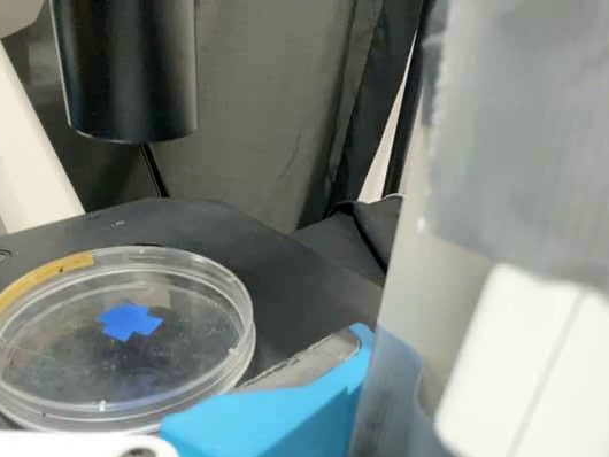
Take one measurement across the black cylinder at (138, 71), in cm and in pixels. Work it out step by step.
Actual span ≈ 4.4 cm
Opposite edges: (59, 73), (195, 71)
Apparent span = √((195 − 59)² + (73 − 71)²) = 136 px
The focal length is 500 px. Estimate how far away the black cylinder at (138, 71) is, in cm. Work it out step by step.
Depth = focal length × actual span ÷ apparent span = 500 × 4.4 ÷ 136 = 16.2 cm
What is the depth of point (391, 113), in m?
1.062
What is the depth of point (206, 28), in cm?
89.4
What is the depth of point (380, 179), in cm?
113.0
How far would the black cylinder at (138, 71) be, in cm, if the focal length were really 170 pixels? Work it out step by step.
Depth = focal length × actual span ÷ apparent span = 170 × 4.4 ÷ 136 = 5.5 cm
